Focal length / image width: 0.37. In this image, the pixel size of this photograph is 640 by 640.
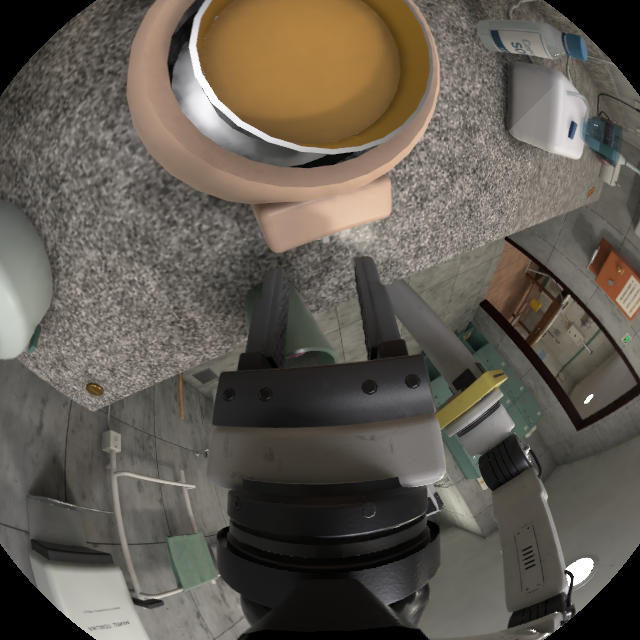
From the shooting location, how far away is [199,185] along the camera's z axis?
0.286 ft

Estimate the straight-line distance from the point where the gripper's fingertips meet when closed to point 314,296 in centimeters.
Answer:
13.9

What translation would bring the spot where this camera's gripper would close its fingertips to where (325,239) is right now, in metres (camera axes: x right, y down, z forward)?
(0.004, -0.030, 0.030)

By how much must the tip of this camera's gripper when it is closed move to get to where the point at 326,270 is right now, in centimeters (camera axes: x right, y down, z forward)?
(0.7, -2.7, 11.8)

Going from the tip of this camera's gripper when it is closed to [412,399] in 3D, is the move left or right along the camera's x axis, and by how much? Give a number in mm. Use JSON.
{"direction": "right", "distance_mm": 26}

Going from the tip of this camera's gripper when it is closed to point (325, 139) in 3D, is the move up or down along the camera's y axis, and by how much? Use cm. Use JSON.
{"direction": "up", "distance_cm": 5.3}

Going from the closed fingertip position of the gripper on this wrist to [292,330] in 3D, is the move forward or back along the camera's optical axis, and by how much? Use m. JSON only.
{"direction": "forward", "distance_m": 0.048}

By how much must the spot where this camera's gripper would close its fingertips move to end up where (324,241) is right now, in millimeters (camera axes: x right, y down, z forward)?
(3, -29, 31)

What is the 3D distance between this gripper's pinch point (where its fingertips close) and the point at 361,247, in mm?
132

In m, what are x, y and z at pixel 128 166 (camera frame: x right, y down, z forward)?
(-0.137, -0.109, 0.102)

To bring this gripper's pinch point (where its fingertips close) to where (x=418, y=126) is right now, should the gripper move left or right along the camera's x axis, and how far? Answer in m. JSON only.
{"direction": "right", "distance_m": 0.049}

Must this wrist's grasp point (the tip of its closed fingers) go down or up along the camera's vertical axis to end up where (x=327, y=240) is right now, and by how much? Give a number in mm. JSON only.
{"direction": "up", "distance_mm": 30}

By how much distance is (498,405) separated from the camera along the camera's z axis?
0.322 m

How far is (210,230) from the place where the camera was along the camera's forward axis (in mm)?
168

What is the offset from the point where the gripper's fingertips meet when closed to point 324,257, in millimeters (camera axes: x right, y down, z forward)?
(4, -38, 105)

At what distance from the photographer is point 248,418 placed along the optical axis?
0.211 feet

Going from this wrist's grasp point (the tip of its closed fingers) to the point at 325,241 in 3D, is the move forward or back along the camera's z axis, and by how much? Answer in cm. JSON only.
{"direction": "forward", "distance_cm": 3.2}
